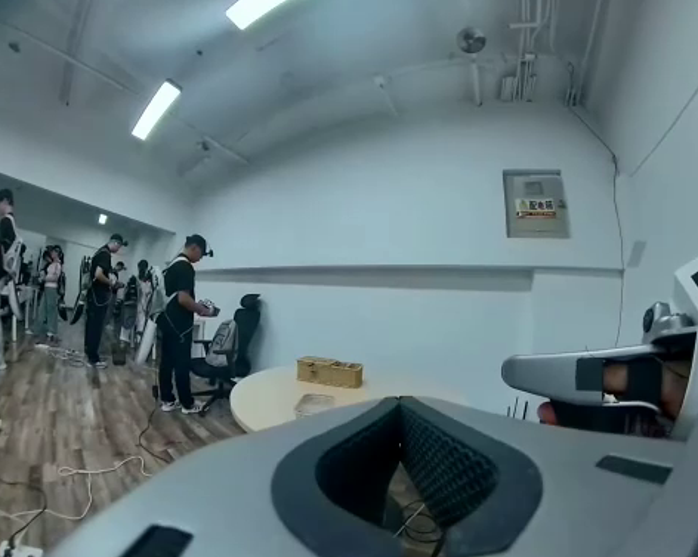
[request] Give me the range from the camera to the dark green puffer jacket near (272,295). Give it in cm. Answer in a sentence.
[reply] This image doesn't seem to have a dark green puffer jacket in it.
[request] How far is the container near (311,399) from me, looking through this camera (cm)? Tell me briefly.
[reply] 71.6 cm.
